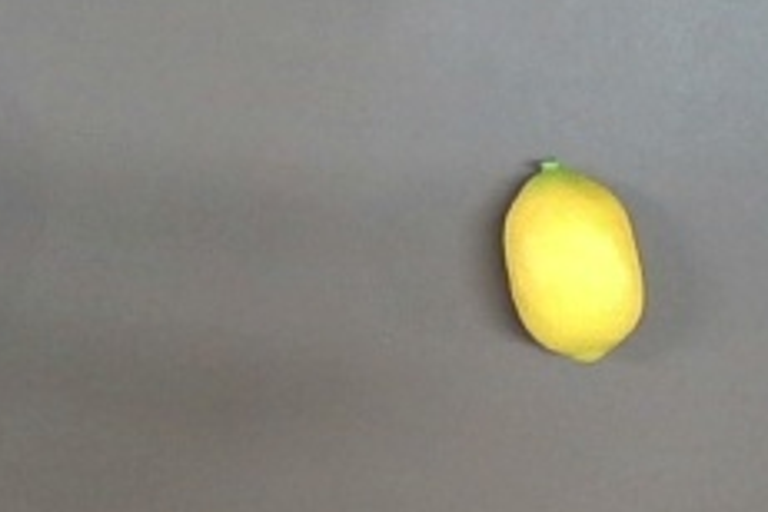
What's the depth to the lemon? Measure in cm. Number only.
55.3
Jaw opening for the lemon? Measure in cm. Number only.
5.6
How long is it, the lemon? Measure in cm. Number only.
8.8
